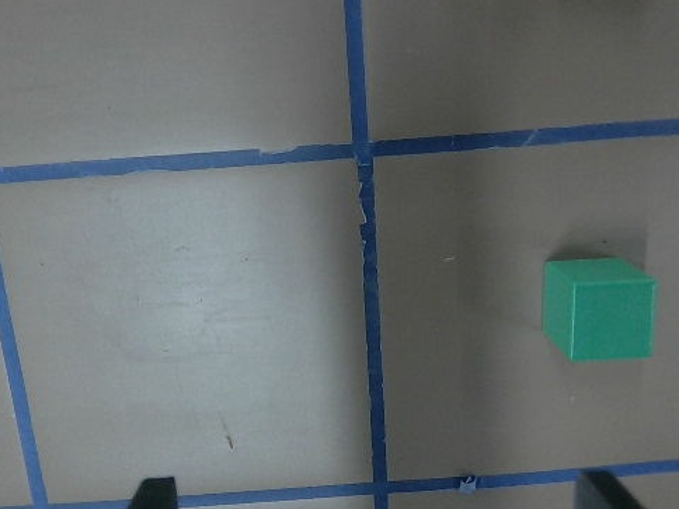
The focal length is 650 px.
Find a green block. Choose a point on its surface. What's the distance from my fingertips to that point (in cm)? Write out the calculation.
Where the fingertips would meet: pixel (371, 488), depth ~ 16.0 cm
Green block: pixel (599, 300), depth ~ 37.4 cm
Ahead = object depth - fingertip depth = 37.4 - 16.0 = 21.4 cm
Right of the fingertips ~ 14.8 cm
Down from the fingertips ~ -3.1 cm
Total distance = sqrt(ahead**2 + right**2 + down**2) = sqrt(21.4**2 + 14.8**2 + (-3.1)**2) = 26.2 cm
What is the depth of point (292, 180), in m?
0.404
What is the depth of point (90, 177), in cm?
40.2
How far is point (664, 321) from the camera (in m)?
0.431
